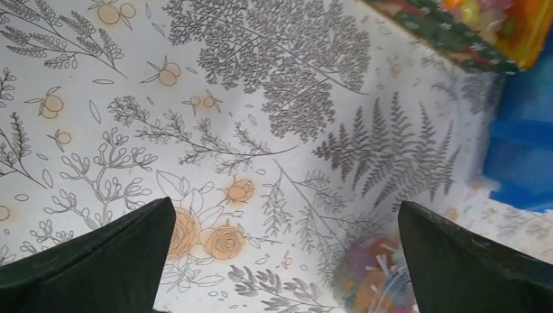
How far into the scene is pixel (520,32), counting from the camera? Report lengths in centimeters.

32 centimeters or so.

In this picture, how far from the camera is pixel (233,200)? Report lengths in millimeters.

About 279 millimeters from the camera.

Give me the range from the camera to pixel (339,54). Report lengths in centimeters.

I'd say 29 centimeters.

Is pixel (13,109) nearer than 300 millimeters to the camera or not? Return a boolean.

True

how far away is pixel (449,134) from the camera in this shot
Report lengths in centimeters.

About 35 centimeters from the camera.

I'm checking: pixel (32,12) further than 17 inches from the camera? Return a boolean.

False

